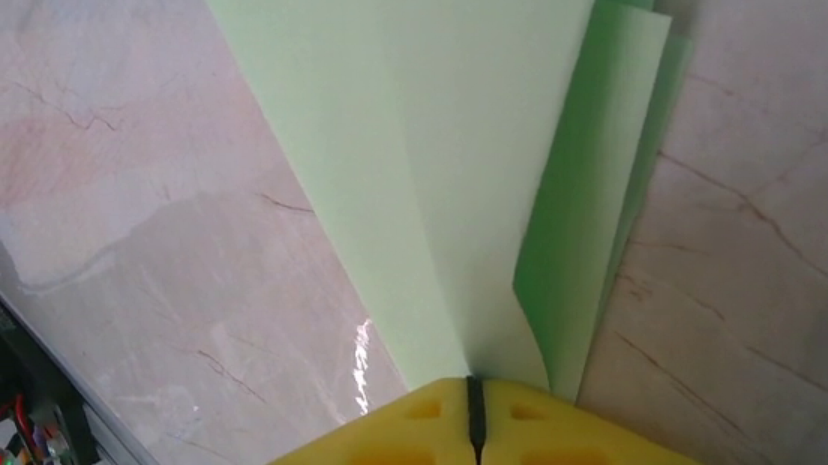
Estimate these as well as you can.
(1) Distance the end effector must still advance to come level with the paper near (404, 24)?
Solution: About 1.1 cm.
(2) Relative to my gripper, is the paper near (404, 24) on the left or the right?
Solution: Left.
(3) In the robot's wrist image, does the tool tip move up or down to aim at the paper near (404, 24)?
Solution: Up.
